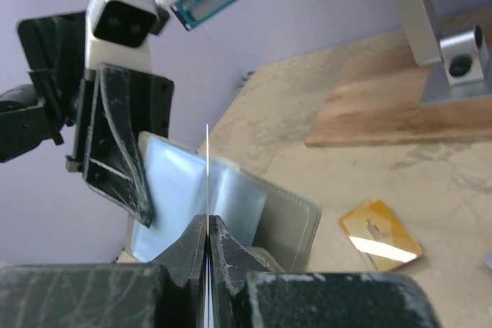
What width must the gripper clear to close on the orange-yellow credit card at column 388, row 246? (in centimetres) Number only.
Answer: 5.6
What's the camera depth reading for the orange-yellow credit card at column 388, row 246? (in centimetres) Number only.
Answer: 33.4
